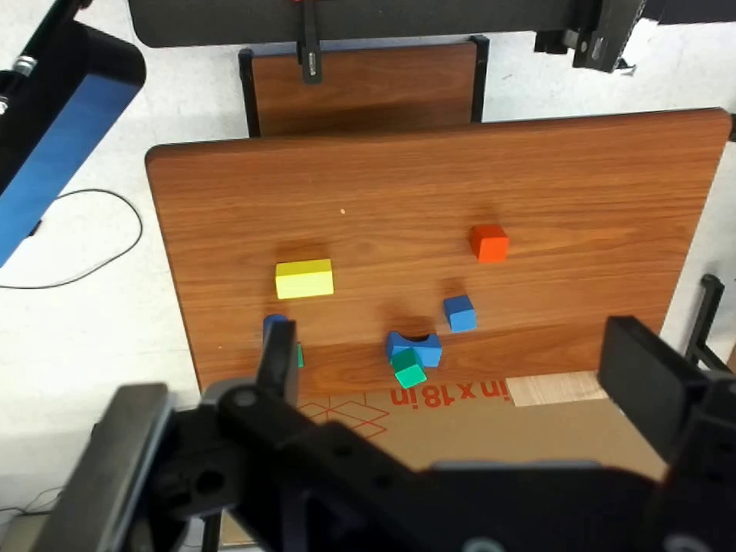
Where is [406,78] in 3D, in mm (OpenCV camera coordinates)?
(73, -372, 1062)

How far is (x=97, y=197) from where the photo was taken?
1351mm

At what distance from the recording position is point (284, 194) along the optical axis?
579mm

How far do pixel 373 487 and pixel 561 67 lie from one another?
1359 mm

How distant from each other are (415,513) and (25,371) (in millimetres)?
1881

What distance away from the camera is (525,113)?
1318 millimetres

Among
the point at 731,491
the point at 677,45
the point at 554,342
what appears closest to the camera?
the point at 731,491

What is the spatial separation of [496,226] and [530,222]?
39 mm

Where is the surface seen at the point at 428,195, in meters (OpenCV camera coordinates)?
(0.064, -0.086, 0.596)

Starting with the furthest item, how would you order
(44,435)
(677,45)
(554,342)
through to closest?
(44,435) → (677,45) → (554,342)

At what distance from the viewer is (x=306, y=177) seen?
57.2cm

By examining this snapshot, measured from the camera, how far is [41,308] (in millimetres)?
1517

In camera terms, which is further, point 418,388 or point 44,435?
point 44,435

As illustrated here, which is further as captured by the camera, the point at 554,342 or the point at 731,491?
the point at 554,342

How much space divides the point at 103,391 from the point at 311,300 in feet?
4.354

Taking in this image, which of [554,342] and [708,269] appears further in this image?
[708,269]

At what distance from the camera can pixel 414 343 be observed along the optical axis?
0.679 m

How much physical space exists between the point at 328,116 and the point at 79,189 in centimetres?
67.2

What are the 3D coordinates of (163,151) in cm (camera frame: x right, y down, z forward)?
(-20.0, -12.2, 54.8)

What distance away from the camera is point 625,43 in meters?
0.520

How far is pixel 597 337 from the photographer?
0.732 meters

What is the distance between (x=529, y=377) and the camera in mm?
759

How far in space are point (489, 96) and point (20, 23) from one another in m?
0.990
